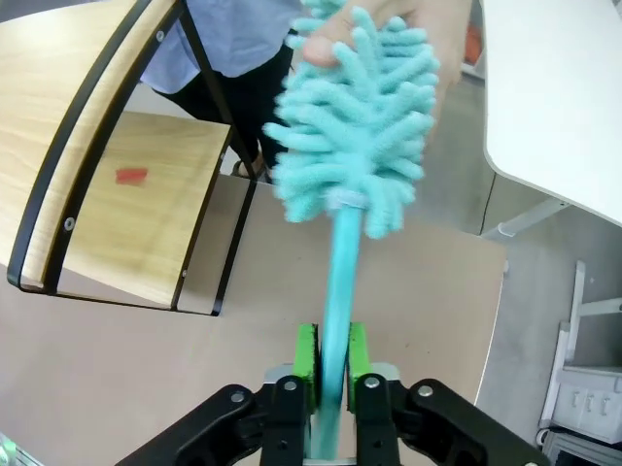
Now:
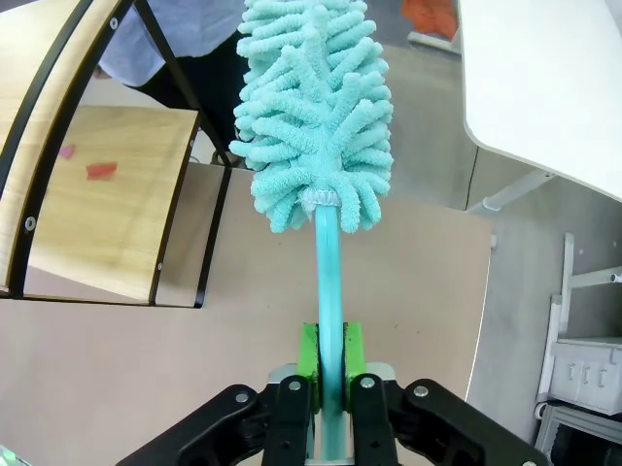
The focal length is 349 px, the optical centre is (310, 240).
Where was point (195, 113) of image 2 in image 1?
[228, 127]
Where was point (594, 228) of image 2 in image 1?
[605, 257]
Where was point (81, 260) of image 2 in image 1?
[105, 261]
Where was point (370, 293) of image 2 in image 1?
[385, 312]
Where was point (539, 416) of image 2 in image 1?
[541, 442]
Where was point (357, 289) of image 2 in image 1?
[372, 307]
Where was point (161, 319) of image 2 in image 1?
[179, 325]
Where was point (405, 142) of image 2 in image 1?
[424, 164]
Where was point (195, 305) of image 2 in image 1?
[213, 313]
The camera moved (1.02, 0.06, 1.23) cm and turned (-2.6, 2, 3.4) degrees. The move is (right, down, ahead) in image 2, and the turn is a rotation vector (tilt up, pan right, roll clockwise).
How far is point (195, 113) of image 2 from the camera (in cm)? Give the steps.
In image 1: (228, 127)
Lens distortion: too large to triangulate
Estimated depth ≈ 33.4 cm
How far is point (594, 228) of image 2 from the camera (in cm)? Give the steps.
In image 1: (605, 257)
Lens distortion: too large to triangulate
Estimated depth ≈ 133.2 cm
